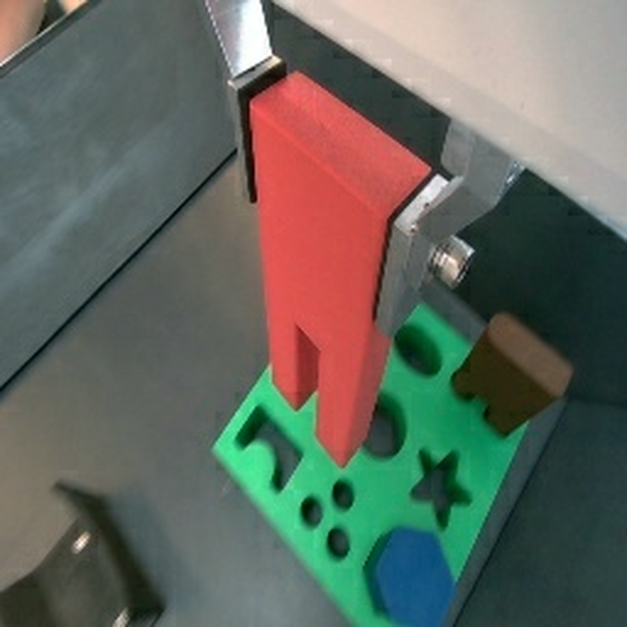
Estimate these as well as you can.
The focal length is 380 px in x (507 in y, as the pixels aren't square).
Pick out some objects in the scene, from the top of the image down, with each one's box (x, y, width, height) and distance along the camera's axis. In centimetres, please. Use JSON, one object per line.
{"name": "green shape sorting board", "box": [213, 306, 311, 321], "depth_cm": 35.2}
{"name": "brown block", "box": [453, 314, 120, 122], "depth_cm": 29.8}
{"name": "blue hexagonal block", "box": [367, 529, 89, 98], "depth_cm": 24.3}

